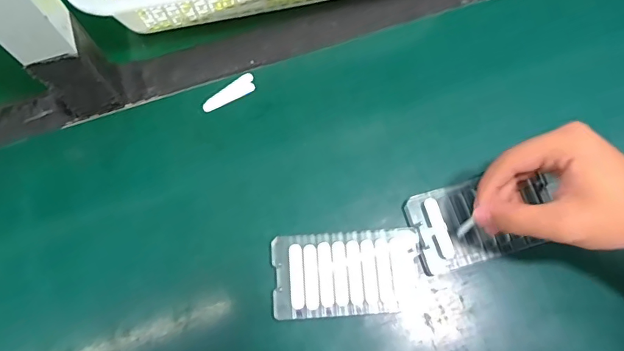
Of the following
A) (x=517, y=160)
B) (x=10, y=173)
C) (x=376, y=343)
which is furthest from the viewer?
(x=10, y=173)

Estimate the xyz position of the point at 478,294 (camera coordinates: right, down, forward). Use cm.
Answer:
(13.6, 9.8, 38.7)

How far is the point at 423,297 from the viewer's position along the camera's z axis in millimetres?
387

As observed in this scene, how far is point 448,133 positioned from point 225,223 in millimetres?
227

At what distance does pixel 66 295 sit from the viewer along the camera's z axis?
0.396 metres

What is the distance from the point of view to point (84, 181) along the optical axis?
1.411 feet

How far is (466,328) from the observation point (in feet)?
1.251

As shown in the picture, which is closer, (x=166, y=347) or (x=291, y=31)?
(x=166, y=347)

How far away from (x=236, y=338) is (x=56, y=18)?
27.8cm

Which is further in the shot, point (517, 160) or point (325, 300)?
point (325, 300)

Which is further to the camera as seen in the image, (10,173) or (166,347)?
(10,173)

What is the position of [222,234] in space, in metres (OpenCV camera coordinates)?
(-0.078, 0.051, 0.409)

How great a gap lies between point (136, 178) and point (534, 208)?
33.0 centimetres

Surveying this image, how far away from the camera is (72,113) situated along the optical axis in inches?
17.03

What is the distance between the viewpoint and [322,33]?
1.518 ft

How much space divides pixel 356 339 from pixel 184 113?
25.2 centimetres

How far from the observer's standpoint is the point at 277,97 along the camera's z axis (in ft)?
1.443

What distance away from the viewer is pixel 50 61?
1.169 ft

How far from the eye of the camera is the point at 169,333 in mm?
386

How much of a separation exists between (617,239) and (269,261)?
0.831 feet

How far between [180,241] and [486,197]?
0.835 feet

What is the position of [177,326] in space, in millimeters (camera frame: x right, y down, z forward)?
(-111, 124, 388)

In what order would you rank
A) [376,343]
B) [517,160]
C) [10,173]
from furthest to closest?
1. [10,173]
2. [376,343]
3. [517,160]
